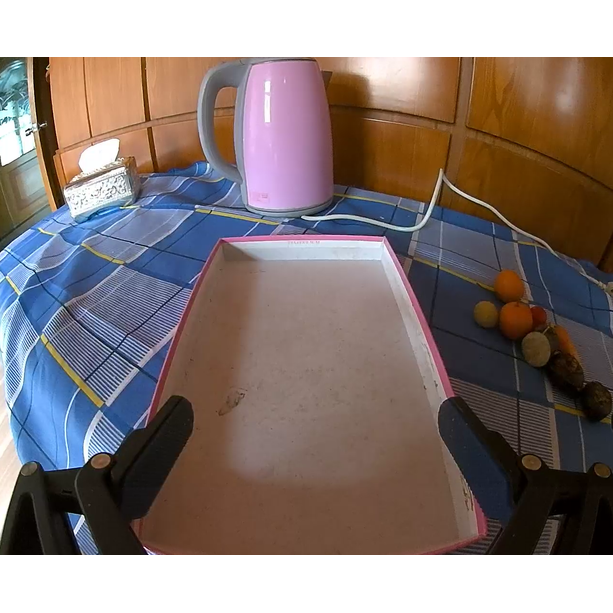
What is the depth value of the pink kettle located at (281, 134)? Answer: around 34.6 cm
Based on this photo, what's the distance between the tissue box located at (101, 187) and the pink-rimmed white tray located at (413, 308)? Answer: around 65.1 cm
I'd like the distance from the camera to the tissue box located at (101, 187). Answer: around 49.1 cm
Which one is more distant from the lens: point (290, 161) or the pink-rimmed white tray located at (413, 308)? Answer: point (290, 161)
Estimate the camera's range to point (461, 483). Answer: around 13.5 cm
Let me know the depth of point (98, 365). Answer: around 21.6 cm
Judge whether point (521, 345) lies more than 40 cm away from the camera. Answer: no
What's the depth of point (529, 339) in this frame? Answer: around 22.1 cm
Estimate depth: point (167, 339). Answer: around 24.3 cm
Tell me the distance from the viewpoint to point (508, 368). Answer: around 22.2 cm
